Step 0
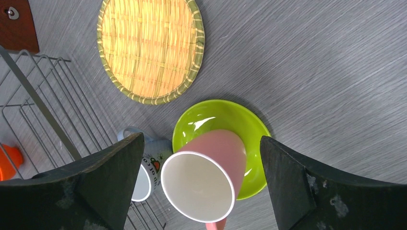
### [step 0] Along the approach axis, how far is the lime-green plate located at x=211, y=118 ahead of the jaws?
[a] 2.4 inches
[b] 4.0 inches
[b]

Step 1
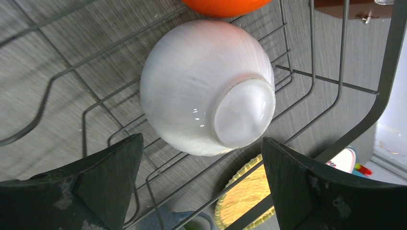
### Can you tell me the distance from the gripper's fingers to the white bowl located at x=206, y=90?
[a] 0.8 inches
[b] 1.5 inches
[b]

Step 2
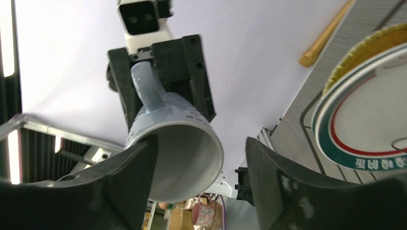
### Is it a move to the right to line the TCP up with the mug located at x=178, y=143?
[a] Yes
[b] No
[b]

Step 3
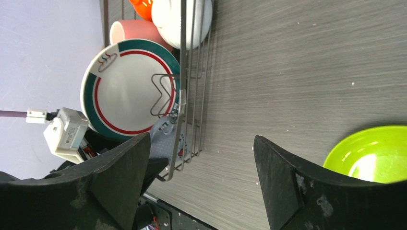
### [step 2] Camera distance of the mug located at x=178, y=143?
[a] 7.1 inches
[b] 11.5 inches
[a]

